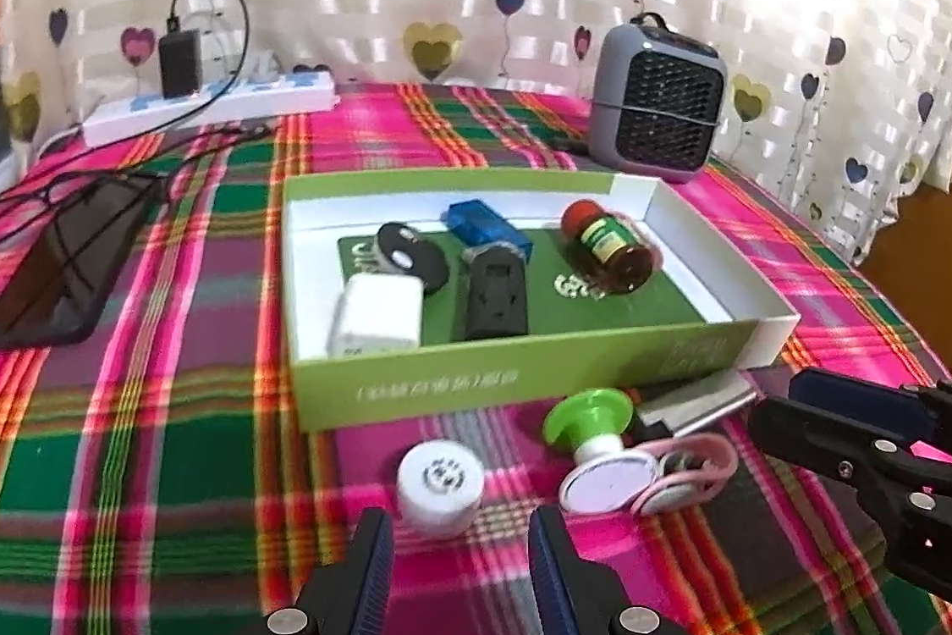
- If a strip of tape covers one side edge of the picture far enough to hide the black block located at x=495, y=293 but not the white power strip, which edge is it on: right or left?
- right
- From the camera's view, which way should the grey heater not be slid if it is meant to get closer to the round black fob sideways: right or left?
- right
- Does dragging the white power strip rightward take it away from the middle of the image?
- no
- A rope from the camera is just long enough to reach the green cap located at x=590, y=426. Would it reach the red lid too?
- no
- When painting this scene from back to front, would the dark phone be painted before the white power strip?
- no
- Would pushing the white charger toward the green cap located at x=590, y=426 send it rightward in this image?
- yes
